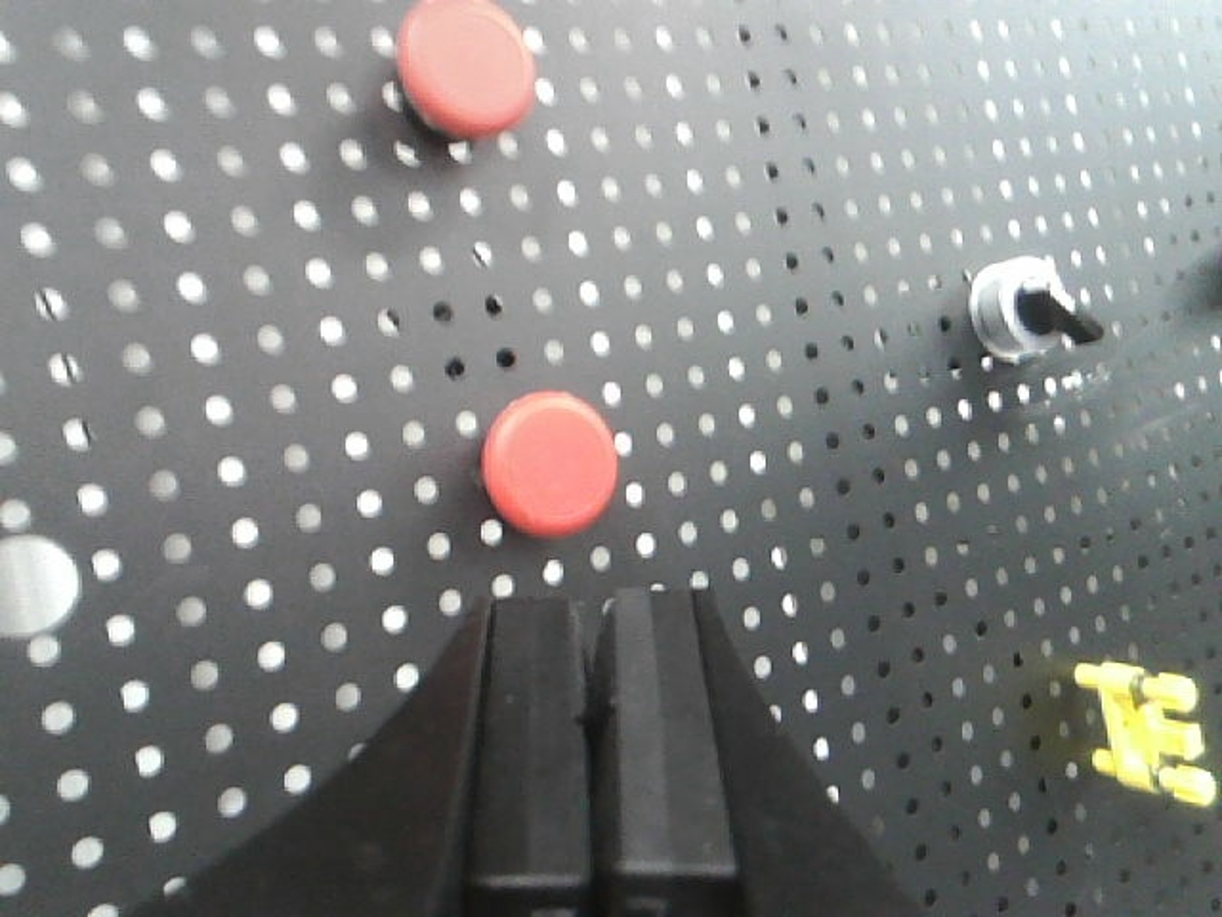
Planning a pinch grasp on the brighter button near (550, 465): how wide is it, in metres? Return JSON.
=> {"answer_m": 0.038}
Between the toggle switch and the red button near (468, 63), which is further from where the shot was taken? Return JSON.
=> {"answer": "toggle switch"}
